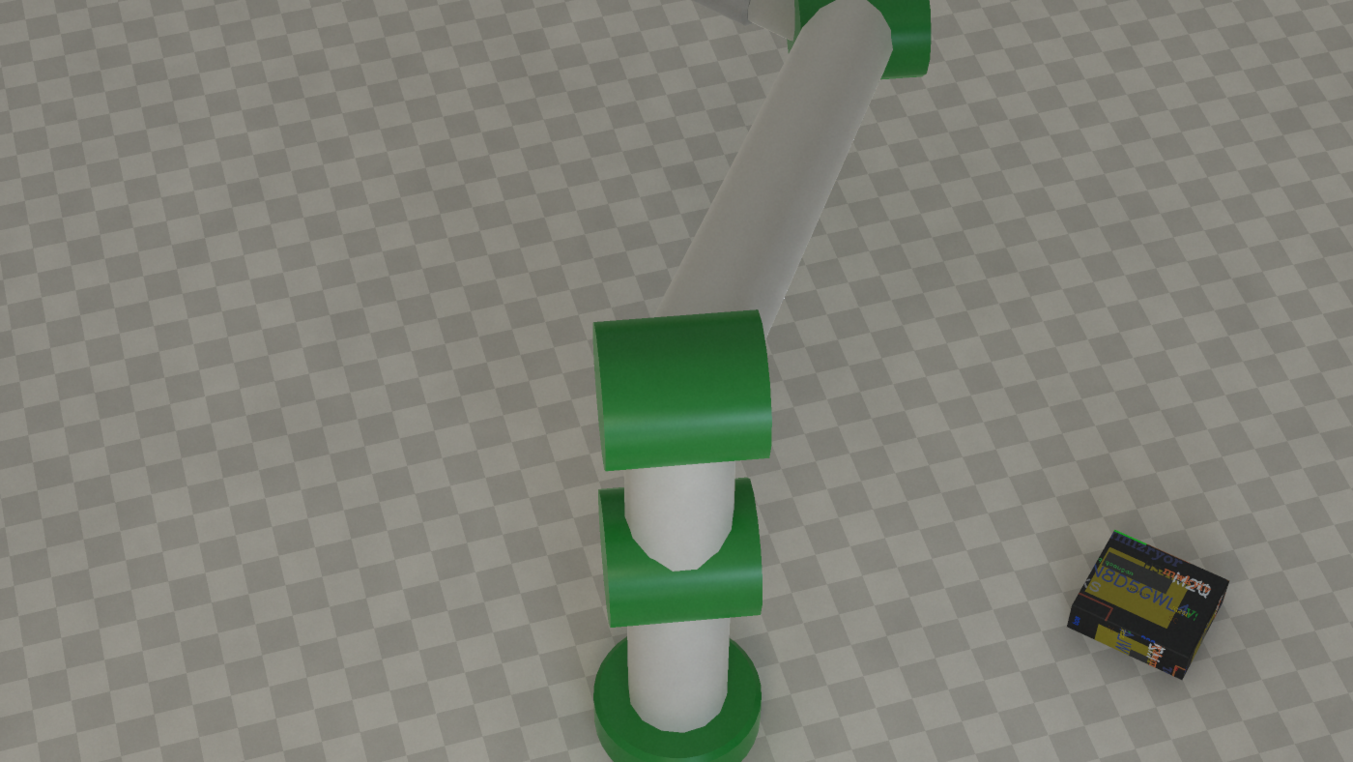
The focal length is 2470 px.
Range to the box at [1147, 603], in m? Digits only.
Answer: 1.66
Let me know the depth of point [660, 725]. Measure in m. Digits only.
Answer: 1.59
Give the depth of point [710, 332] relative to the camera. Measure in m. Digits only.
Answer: 1.34
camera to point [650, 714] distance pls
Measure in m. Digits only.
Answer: 1.58
